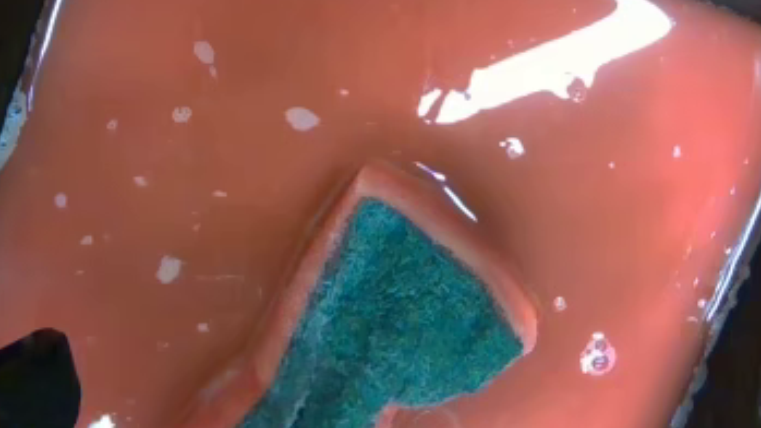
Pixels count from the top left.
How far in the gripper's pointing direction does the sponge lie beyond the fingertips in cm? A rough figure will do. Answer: 4 centimeters
